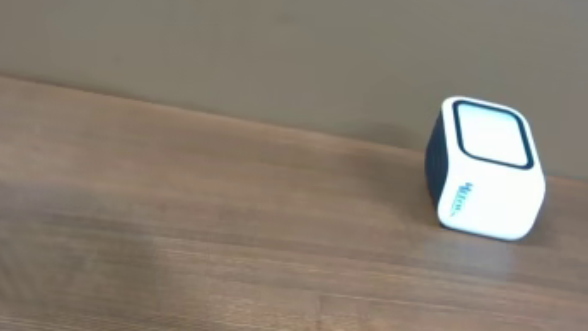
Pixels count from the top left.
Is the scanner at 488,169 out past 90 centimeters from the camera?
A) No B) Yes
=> A) No
